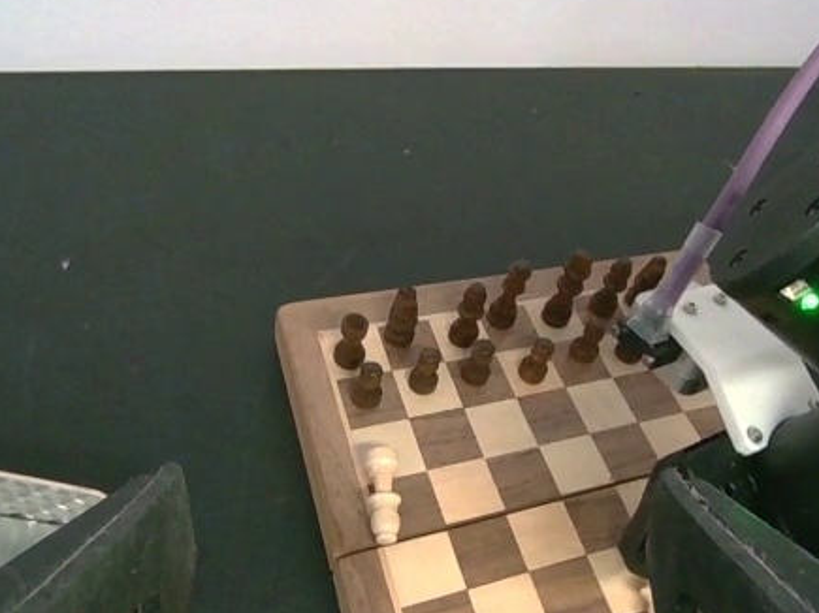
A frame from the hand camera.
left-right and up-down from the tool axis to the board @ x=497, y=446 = 3.6 centimetres right and 17.5 centimetres down
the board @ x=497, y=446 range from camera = 37.4 centimetres
